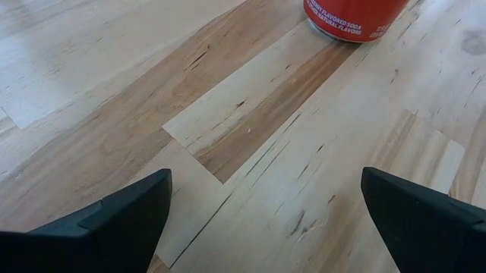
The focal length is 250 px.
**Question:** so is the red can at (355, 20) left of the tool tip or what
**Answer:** no

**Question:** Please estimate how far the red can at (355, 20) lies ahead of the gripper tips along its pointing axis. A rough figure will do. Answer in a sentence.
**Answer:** The along-axis distance from the fingertips to the red can at (355, 20) works out to 0.08 m.

